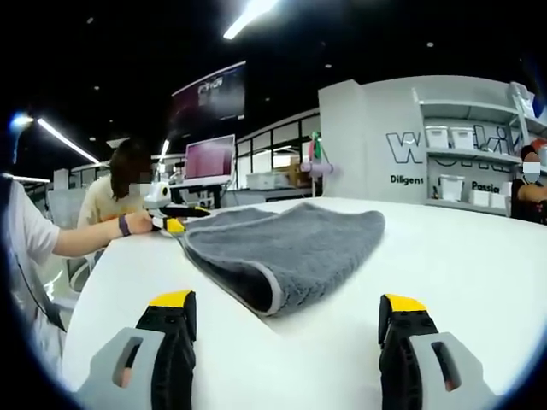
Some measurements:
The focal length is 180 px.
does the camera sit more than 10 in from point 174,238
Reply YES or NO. YES
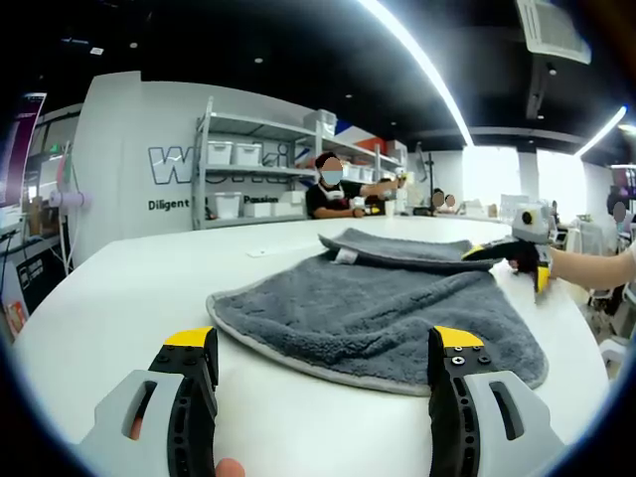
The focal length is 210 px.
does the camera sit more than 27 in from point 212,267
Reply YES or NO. NO
